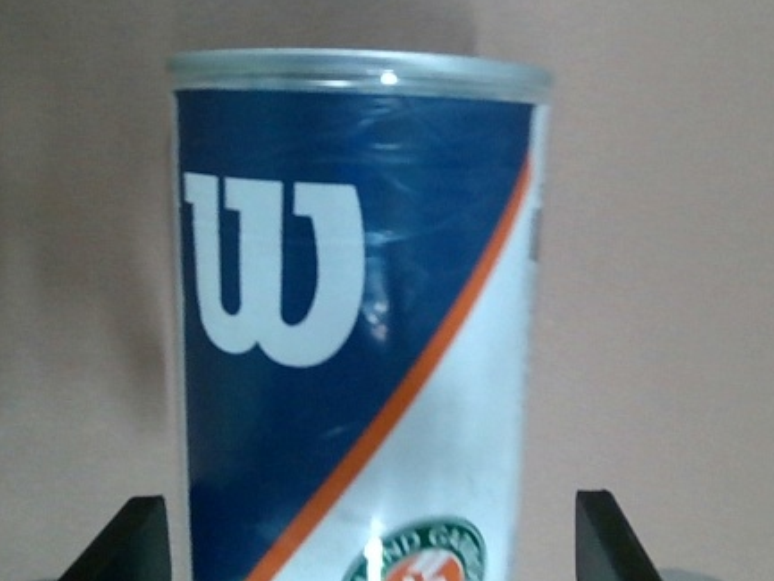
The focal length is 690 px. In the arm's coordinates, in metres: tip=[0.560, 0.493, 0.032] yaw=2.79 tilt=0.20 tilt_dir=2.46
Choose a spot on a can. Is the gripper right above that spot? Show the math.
Can: pixel (361, 186)
Where the gripper would land: (373, 504)
Error right in the image ≈ -0.006 m
Error up in the image ≈ 0.079 m
Image right, in the arm's axes = (cos(yaw), sin(yaw)) = (cos(2.79), sin(2.79)) = (-0.939, 0.344)
Image up, in the arm's axes = (-sin(yaw), cos(yaw)) = (-0.344, -0.939)
Move = error right × image right + error up × image up = -0.006 × (-0.939, 0.344) + 0.079 × (-0.344, -0.939) = (-0.022, -0.076) m
New position = tip + move = (0.560, 0.493) + (-0.022, -0.076) = (0.538, 0.417) m
Distance to move = √((-0.022)² + (-0.076)²) = 0.079 m
Lined up (within 0.02 m)? 0.079 ≥ 0.02, so no
